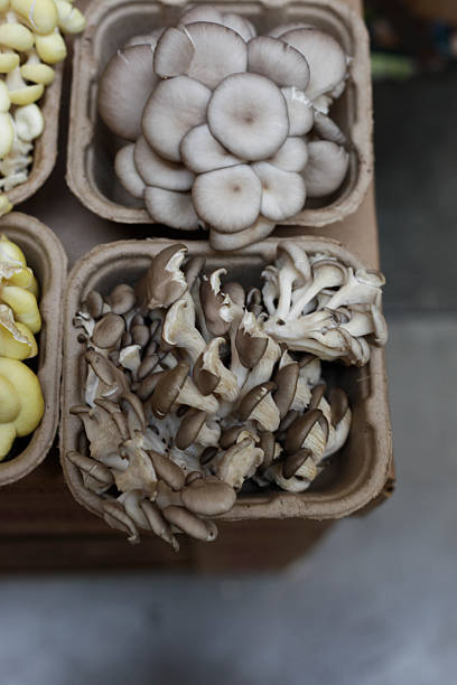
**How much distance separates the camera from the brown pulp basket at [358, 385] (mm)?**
572

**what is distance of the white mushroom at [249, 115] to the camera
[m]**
0.546

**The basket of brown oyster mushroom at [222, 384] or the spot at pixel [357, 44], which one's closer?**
basket of brown oyster mushroom at [222, 384]

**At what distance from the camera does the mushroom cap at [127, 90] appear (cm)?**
58.4

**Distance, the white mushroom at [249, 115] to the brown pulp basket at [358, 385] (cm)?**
16.0

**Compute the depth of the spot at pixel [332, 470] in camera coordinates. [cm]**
57.9

